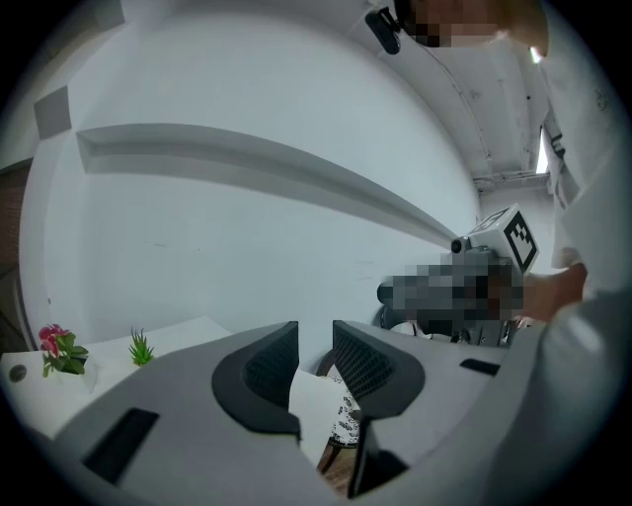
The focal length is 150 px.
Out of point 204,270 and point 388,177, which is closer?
point 204,270

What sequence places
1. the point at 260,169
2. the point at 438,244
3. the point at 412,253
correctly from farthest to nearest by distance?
the point at 438,244, the point at 412,253, the point at 260,169

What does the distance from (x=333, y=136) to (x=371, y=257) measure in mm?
704

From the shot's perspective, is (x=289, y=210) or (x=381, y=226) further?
(x=381, y=226)

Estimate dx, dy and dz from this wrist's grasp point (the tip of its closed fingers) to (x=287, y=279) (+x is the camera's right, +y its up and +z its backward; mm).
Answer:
(-140, -73, -566)

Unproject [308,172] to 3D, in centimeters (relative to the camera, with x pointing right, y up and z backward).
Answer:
(-3.8, 38.9, -67.7)

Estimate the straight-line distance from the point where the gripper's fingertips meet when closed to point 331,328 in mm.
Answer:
802

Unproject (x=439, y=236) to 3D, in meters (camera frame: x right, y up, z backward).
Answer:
(1.439, 0.177, -1.443)

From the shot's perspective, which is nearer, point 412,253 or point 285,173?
point 285,173

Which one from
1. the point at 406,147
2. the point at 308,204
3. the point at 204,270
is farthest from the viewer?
the point at 406,147

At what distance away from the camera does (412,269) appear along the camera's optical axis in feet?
3.805

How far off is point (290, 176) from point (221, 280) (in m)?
0.550

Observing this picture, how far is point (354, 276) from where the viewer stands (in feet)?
2.795

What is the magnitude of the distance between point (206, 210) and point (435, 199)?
5.273 ft

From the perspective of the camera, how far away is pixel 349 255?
2.708 ft

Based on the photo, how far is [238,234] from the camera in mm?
570

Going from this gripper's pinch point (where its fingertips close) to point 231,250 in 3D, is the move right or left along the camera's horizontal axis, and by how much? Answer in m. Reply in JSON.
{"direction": "left", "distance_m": 0.354}

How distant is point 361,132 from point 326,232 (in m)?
0.576

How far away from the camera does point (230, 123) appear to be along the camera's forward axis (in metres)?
0.383

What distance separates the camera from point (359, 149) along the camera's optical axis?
64.2 centimetres

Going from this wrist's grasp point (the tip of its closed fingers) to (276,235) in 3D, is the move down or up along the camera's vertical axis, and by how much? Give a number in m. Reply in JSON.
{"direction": "up", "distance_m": 0.125}

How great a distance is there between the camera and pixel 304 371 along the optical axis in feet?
2.428

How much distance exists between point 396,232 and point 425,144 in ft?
3.047

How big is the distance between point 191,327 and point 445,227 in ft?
6.538

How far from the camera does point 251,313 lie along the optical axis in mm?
606

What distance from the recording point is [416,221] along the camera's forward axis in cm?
115.3

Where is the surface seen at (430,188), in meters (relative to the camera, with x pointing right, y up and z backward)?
(0.941, 0.528, -1.005)
